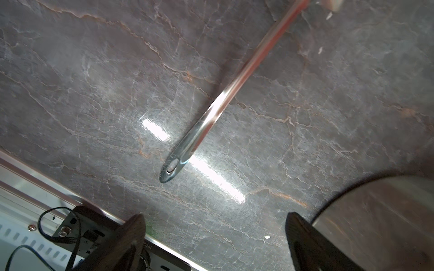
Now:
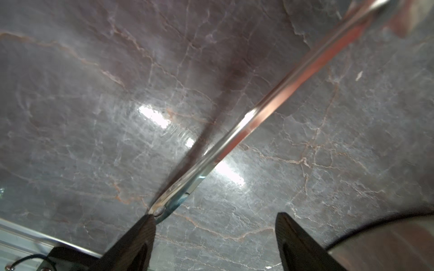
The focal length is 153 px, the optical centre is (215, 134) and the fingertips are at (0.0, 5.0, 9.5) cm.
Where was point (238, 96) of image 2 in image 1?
[237, 64]
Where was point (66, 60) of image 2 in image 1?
[122, 34]
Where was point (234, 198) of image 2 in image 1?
[235, 155]
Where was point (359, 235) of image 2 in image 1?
[343, 196]
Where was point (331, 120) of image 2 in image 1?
[305, 85]
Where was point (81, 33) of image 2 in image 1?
[136, 16]
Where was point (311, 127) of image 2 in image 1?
[291, 89]
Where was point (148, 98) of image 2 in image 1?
[174, 63]
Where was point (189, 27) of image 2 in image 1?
[206, 14]
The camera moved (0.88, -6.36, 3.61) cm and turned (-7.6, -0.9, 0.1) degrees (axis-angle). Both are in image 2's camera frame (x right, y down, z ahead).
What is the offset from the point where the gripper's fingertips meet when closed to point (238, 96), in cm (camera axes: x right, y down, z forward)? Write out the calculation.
In image 1: (237, 64)
Lens distortion: small
Without the rotation = (237, 64) rotated by (7.6, 0.9, -0.1) degrees = (241, 37)
Parallax in y = 37 - 96 = -59 px
Pixels from centre = 37 - 134 = -97 px
Depth = (focal length * move down - pixels from centre * move ahead) / parallax = (153 * (-6.36) - (-97) * 3.61) / (-59) = (-973.08 - (-350.17)) / (-59) = -622.91 / (-59) = 10.6 cm
Right of the camera: about 1.6 cm
Down from the camera: about -2.4 cm
Offset = (right, down, depth) - fingertips = (1.6, -2.4, 10.6) - (0.0, 5.0, 9.5) = (1.6, -7.4, 1.1) cm
Between the fingers? no
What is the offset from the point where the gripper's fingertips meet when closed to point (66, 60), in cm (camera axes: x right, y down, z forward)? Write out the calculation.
In image 1: (122, 34)
Lens distortion: small
Without the rotation = (122, 34) rotated by (7.6, 0.9, -0.1) degrees = (116, 4)
Parallax in y = 4 - 60 = -56 px
Pixels from centre = 4 - 134 = -130 px
Depth = (focal length * move down - pixels from centre * move ahead) / parallax = (153 * (-6.36) - (-130) * 3.61) / (-56) = (-973.08 - (-469.3)) / (-56) = -503.78 / (-56) = 9.0 cm
Right of the camera: about -8.8 cm
Down from the camera: about -4.1 cm
Offset = (right, down, depth) - fingertips = (-8.8, -4.1, 9.0) - (0.0, 5.0, 9.5) = (-8.8, -9.1, -0.5) cm
Between the fingers? no
